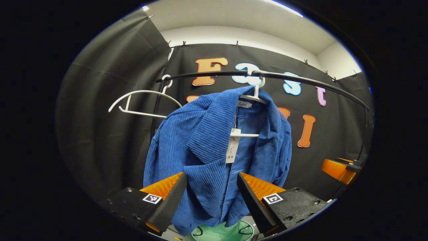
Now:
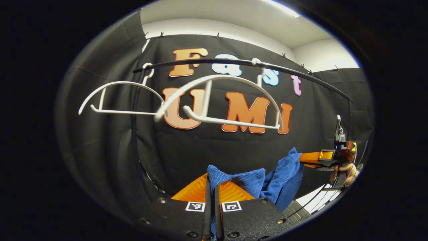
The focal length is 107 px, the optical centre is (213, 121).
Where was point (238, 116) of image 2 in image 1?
hidden
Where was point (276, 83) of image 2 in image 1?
[298, 93]
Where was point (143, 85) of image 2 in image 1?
[163, 94]
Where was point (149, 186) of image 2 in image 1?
hidden
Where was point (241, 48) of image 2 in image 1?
[261, 56]
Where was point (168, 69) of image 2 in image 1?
[190, 79]
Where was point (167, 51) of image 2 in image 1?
[190, 60]
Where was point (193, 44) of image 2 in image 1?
[214, 53]
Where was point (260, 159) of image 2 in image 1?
hidden
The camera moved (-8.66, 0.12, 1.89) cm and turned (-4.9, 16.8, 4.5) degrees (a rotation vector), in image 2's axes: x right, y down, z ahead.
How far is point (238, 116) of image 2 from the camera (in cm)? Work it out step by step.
Match in image 1: hidden, so can't triangulate
Estimated depth ≈ 70.1 cm
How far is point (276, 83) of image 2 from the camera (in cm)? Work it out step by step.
Match in image 1: (298, 93)
Lens distortion: too large to triangulate
Estimated depth ≈ 72.0 cm
